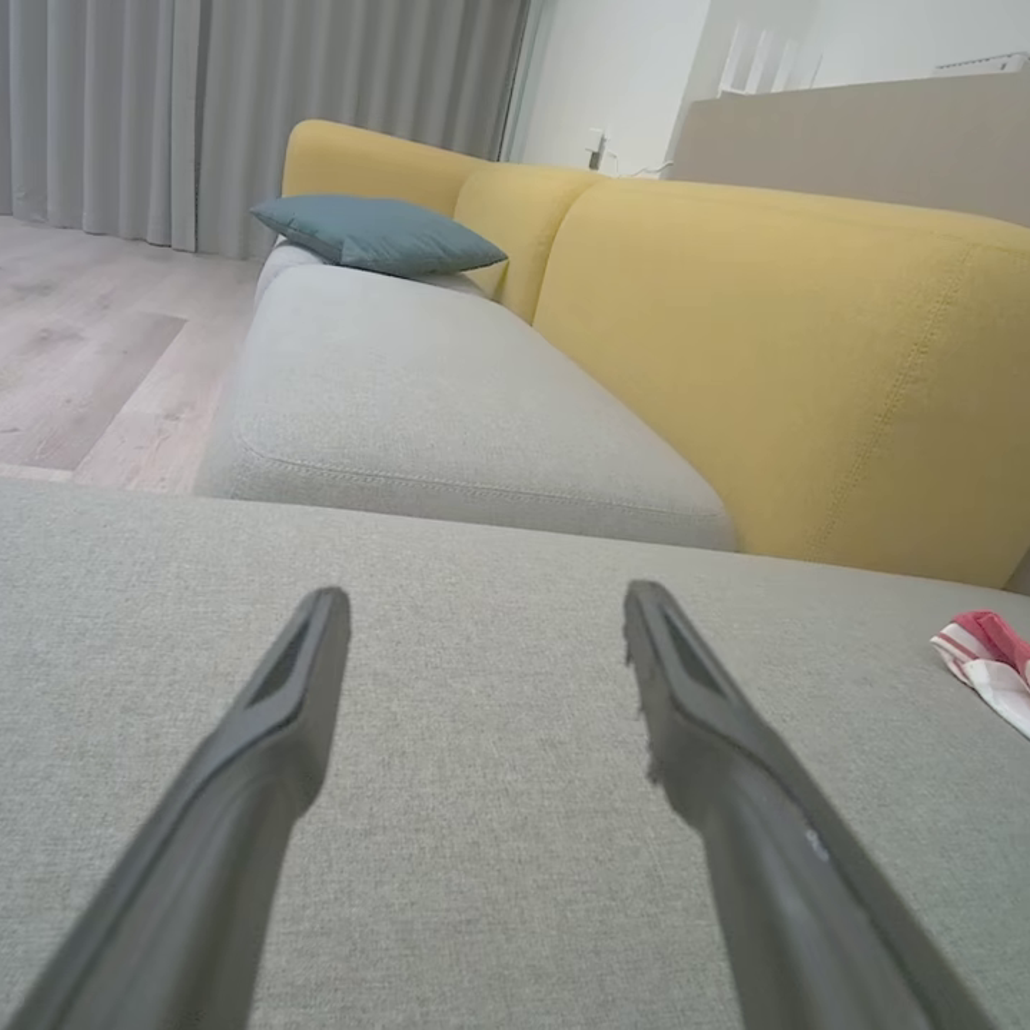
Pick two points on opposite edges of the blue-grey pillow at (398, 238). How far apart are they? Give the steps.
True size ≈ 65.6 cm
Edges: (252, 211), (505, 258)
Size in pixels = √((505 − 252)² + (258 − 211)²) = 257 px
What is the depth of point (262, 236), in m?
3.431
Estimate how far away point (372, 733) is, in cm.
28.1
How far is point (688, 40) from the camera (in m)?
1.723
